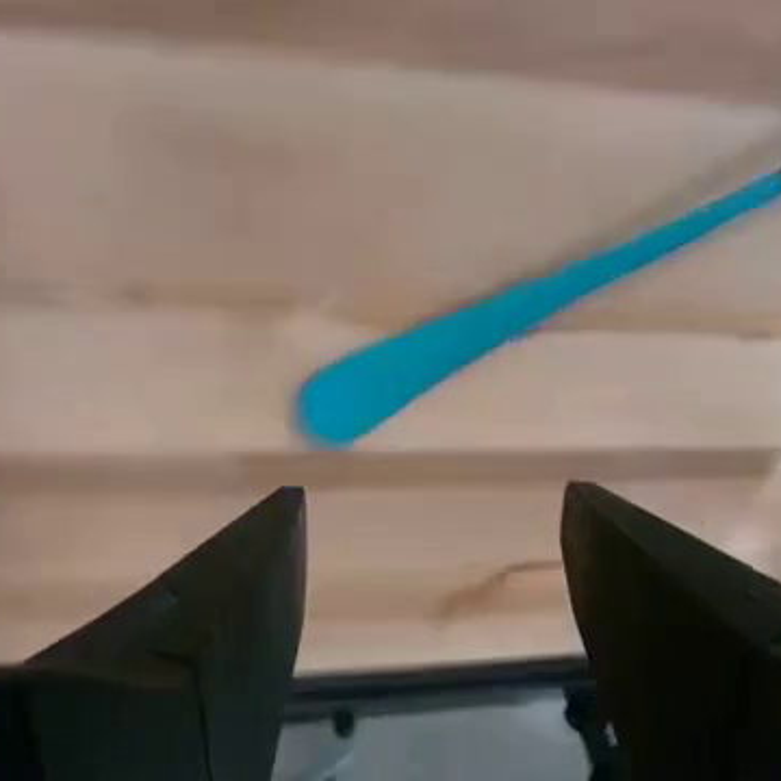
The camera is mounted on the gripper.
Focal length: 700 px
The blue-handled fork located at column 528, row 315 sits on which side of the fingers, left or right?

I'd say right.

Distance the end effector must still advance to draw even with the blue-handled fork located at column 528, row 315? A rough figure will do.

About 6 cm along the axis.

